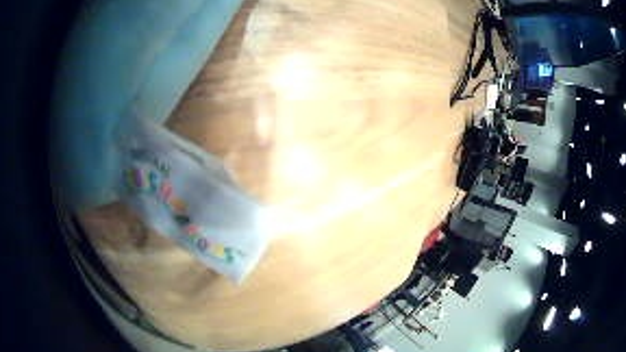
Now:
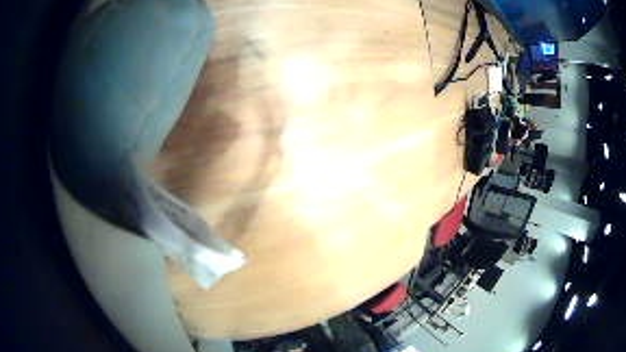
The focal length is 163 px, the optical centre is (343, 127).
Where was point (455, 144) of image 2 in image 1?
[450, 161]
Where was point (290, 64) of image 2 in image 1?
[285, 64]
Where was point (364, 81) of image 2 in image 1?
[381, 97]
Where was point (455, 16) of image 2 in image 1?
[466, 28]
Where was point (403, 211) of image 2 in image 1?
[399, 239]
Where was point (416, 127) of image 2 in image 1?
[427, 152]
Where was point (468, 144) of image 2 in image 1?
[463, 162]
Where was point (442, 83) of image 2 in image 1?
[451, 99]
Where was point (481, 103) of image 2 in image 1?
[482, 122]
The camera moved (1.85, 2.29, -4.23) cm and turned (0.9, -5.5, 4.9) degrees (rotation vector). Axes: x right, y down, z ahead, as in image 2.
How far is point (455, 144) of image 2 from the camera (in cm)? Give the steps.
In image 1: (450, 161)
Lens distortion: too large to triangulate
Depth by eye ≈ 35.6 cm
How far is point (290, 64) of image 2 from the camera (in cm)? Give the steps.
In image 1: (285, 64)
Lens distortion: small
Corrected for the turn = (285, 64) rotated by (-0.9, 5.5, -4.9) degrees = (298, 73)
Parallax in y = 73 − 64 = 9 px, too small to triangulate
Depth by eye ≈ 12.9 cm
